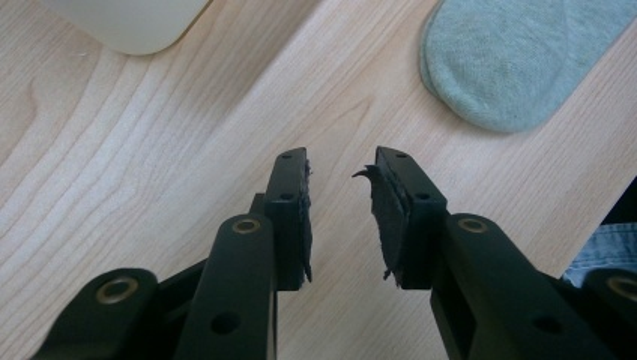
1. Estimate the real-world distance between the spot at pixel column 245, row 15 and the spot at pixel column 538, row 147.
~0.158 meters.
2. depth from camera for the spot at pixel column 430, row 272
~0.085 meters.
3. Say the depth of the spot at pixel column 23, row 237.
~0.156 meters.
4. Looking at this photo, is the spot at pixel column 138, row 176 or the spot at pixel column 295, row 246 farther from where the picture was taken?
The spot at pixel column 138, row 176.
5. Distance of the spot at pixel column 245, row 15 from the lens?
~0.161 meters.
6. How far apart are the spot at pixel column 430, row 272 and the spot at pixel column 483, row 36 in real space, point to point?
~0.121 meters.
